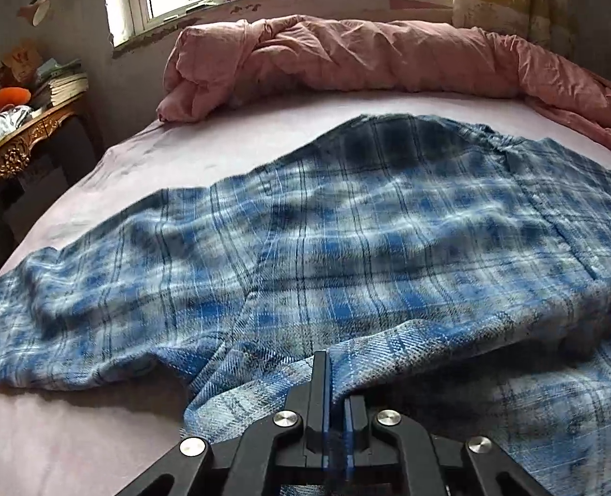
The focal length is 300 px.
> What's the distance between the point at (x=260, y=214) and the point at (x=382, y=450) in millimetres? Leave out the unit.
203
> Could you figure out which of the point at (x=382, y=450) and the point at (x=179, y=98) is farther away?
point at (x=179, y=98)
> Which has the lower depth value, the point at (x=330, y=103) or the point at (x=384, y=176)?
point at (x=384, y=176)
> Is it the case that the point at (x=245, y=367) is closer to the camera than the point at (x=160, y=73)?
yes
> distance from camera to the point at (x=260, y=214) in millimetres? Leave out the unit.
241
